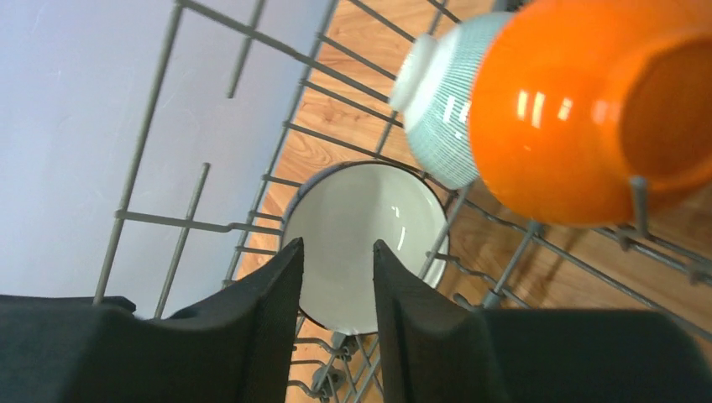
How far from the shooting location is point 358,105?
17.25 inches

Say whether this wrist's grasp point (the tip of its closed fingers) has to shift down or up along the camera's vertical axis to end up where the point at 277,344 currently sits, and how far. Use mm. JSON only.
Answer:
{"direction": "down", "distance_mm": 21}

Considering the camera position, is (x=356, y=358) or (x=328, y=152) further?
(x=328, y=152)

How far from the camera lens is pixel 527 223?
0.262 meters

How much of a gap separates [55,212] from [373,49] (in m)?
0.530

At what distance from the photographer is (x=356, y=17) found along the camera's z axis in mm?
522

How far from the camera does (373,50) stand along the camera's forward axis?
1.543ft

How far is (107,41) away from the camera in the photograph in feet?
1.645

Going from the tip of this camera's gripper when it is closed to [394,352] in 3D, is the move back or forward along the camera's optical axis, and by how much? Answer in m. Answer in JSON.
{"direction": "back", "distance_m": 0.069}

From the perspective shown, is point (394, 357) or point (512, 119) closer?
point (394, 357)

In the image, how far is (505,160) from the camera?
0.524ft

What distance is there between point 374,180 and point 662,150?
5.56 inches

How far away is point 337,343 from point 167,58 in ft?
0.933

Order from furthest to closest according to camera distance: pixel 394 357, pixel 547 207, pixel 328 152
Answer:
pixel 328 152 → pixel 547 207 → pixel 394 357

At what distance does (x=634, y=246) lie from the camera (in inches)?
7.97

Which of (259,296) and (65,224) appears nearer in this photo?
(259,296)

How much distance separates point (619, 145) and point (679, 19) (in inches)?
1.79

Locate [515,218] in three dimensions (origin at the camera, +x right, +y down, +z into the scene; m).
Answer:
(0.123, 0.015, 0.271)

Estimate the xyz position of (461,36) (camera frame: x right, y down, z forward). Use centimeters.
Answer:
(5.9, -8.8, 19.4)

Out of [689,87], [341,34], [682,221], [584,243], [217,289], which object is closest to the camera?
[689,87]

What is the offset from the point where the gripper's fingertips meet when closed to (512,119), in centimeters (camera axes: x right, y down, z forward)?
(7.3, -5.3, 0.1)

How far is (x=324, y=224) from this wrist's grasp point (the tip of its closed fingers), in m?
0.086

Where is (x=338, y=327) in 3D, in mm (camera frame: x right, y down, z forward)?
(-9, 85, 240)

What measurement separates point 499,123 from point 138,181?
598 mm

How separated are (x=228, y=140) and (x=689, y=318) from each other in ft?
2.024

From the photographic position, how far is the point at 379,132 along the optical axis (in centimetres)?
42.4

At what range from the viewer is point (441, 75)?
0.640 feet
